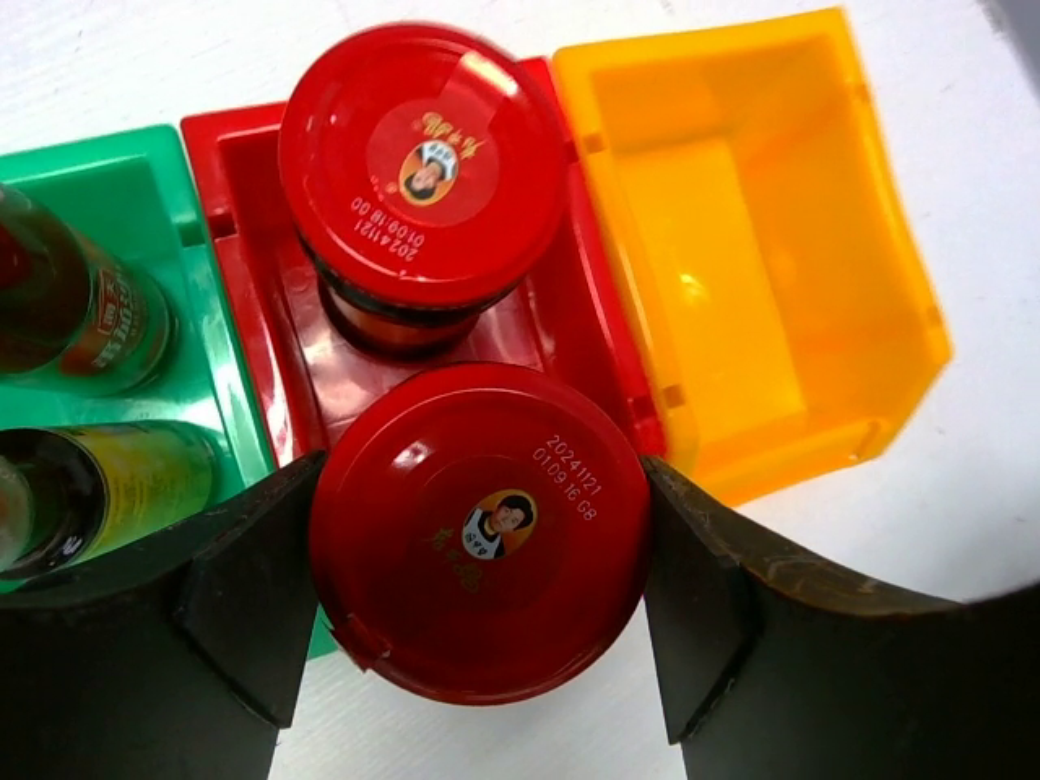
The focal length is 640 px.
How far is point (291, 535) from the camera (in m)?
0.12
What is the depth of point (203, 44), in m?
0.27
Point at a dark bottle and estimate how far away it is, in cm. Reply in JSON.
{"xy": [73, 309], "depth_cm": 17.1}
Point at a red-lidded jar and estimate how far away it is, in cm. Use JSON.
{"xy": [480, 528], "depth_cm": 11.6}
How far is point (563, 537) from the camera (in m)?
0.12
